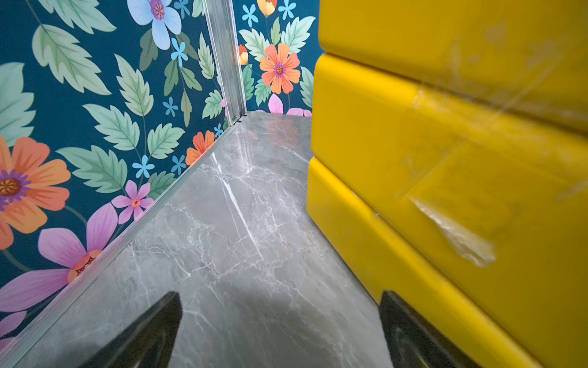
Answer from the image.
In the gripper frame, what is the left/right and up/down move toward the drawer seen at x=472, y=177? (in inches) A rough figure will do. 3 to the right and 2 up
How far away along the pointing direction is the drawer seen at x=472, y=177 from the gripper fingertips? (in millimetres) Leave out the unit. 9
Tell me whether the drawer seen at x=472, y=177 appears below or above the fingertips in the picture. above
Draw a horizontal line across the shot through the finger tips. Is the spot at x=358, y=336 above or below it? below
